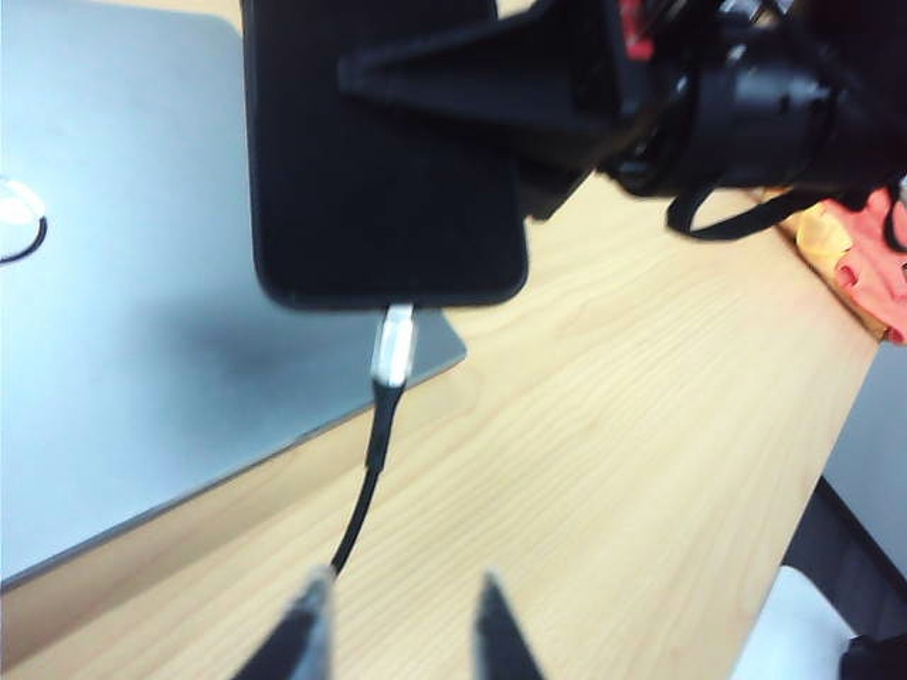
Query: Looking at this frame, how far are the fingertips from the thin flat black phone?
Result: The fingertips are 5.4 in from the thin flat black phone.
